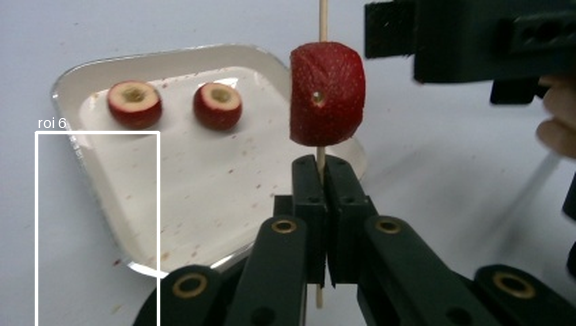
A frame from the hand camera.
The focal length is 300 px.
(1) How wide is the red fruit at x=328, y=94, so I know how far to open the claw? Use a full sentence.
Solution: The true width of the red fruit at x=328, y=94 is 20 mm.
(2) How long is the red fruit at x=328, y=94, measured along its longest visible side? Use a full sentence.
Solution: Measured end to end, the red fruit at x=328, y=94 is approximately 29 mm.
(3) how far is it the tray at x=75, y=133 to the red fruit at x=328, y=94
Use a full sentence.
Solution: A string stretched from the tray at x=75, y=133 to the red fruit at x=328, y=94 would measure 147 mm.
